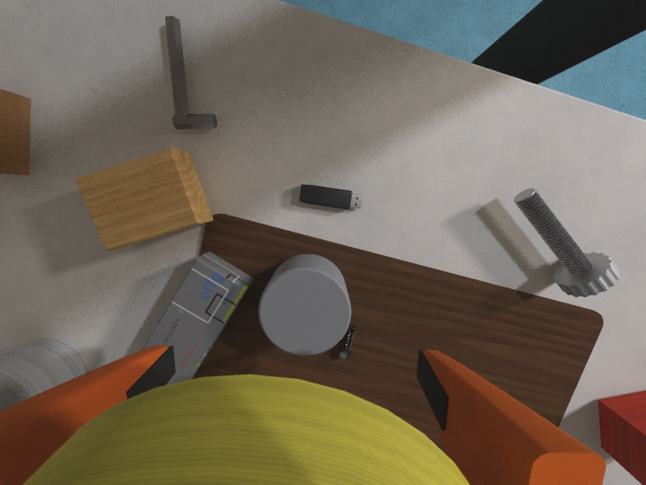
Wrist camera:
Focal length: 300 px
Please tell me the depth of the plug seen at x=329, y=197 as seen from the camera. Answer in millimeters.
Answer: 176
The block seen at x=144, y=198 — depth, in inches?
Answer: 6.3
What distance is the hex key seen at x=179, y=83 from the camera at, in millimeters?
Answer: 165
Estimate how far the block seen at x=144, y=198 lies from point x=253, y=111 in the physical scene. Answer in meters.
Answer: 0.077
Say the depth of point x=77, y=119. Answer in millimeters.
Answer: 175
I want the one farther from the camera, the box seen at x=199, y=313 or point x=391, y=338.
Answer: point x=391, y=338
